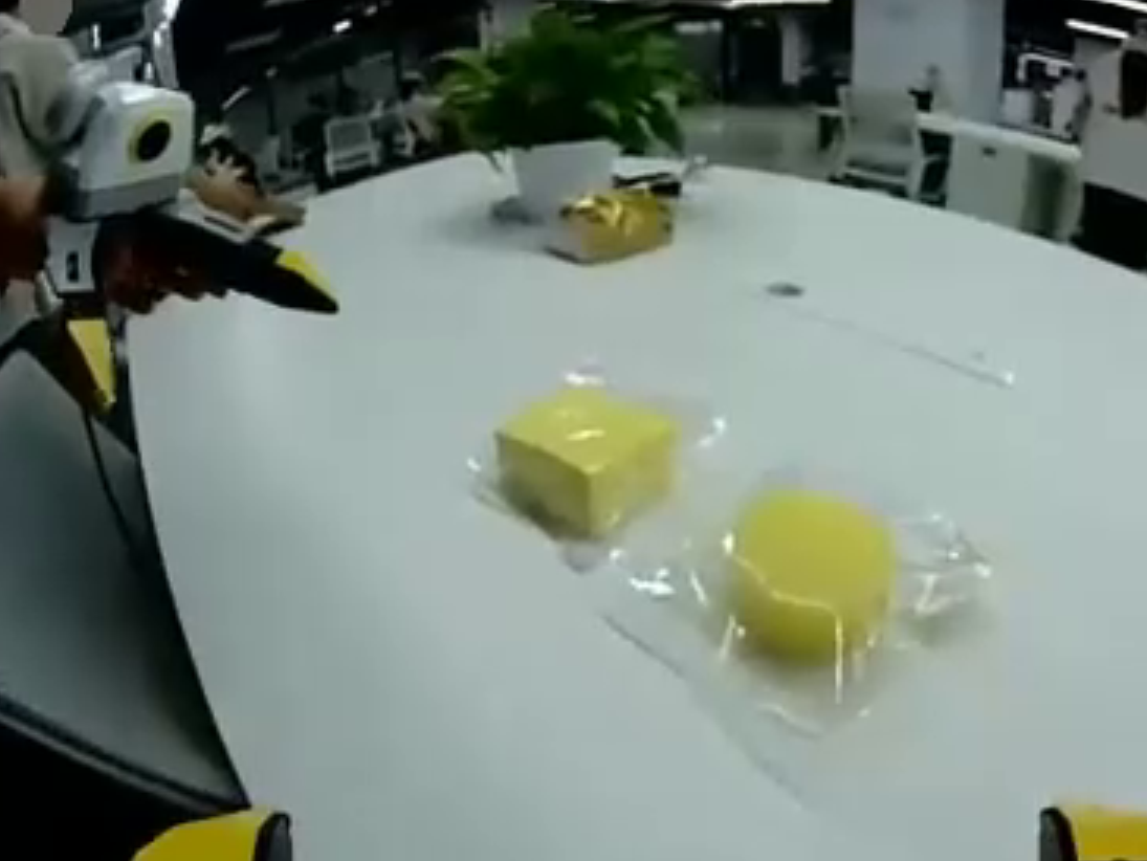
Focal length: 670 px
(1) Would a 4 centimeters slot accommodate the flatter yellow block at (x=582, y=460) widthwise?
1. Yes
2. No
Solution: 2. No
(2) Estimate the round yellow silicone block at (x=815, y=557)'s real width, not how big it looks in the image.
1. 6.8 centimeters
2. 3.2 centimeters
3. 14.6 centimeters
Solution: 1. 6.8 centimeters
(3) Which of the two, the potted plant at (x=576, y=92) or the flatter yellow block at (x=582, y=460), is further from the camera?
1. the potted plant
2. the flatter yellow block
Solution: 1. the potted plant
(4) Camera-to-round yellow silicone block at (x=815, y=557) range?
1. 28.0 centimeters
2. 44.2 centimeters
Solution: 1. 28.0 centimeters
